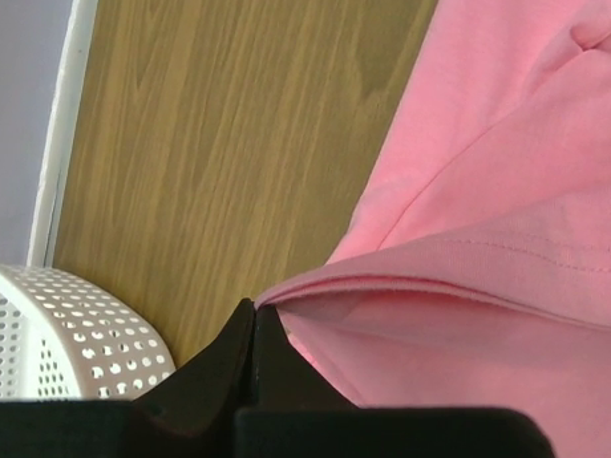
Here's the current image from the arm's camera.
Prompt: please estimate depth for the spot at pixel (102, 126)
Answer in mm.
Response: 371 mm

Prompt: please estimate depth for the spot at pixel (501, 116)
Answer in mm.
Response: 205 mm

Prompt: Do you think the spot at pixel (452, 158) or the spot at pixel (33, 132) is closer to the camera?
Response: the spot at pixel (452, 158)

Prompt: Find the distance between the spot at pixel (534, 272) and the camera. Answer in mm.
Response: 188 mm

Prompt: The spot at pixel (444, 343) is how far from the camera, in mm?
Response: 201 mm

